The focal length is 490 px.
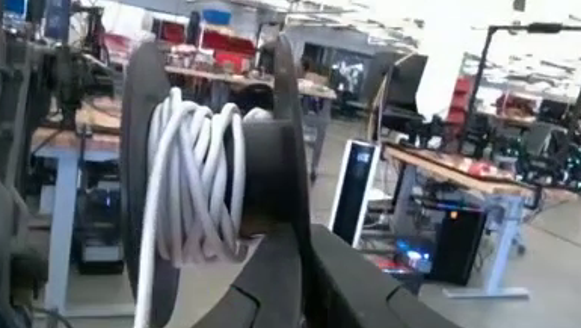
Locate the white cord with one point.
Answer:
(202, 177)

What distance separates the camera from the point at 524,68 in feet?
13.79

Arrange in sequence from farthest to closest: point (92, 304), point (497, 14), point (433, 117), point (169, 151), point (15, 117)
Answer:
1. point (497, 14)
2. point (433, 117)
3. point (92, 304)
4. point (15, 117)
5. point (169, 151)

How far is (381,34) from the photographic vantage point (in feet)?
17.42

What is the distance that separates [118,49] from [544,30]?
3645 millimetres

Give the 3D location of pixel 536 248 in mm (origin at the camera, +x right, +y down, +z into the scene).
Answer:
(2080, 718, 4273)

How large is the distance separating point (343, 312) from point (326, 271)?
1.1cm

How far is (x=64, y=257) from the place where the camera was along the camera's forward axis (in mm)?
1982

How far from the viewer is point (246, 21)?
536.9cm

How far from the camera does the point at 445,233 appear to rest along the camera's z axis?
327.8 centimetres

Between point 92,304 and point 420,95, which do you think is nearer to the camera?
point 92,304

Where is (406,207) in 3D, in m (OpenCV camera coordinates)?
(0.837, 0.318, 3.612)

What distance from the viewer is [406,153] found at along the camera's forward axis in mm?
3509

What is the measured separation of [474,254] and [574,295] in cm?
80.6

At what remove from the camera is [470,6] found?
5.03 metres

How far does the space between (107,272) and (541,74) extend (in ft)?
12.16

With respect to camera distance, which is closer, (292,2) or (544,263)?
(544,263)

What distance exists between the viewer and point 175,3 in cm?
509.6
